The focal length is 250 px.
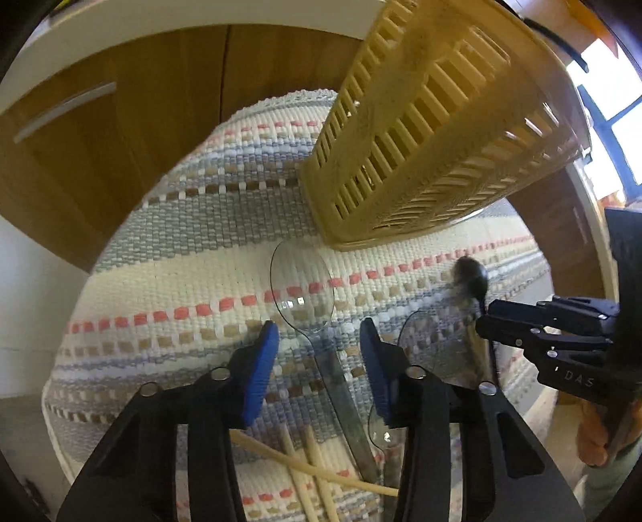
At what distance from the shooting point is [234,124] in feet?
0.442

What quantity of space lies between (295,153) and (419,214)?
0.084 metres

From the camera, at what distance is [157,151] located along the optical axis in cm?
21.4

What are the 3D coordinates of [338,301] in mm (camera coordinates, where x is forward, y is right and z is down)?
(130, 10, 19)

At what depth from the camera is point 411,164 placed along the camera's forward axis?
0.070 m

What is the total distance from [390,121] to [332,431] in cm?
14.4

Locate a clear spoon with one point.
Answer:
(303, 287)

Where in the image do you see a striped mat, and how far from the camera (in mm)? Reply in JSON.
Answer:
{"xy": [193, 281], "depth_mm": 108}

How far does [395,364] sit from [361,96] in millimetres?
103

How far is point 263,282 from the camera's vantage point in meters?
0.119

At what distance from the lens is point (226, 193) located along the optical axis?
0.123 meters

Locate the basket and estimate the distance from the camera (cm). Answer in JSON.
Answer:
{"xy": [433, 133], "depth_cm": 5.8}

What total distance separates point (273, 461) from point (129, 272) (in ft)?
0.399

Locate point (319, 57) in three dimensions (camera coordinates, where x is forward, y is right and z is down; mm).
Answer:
(180, -2, -207)

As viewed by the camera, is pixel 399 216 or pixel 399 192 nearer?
pixel 399 192

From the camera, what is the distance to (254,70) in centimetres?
17.4

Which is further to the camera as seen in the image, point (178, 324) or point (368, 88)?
point (178, 324)

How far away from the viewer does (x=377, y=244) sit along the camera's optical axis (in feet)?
0.472

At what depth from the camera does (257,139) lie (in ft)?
0.447

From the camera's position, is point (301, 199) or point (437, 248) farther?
point (437, 248)
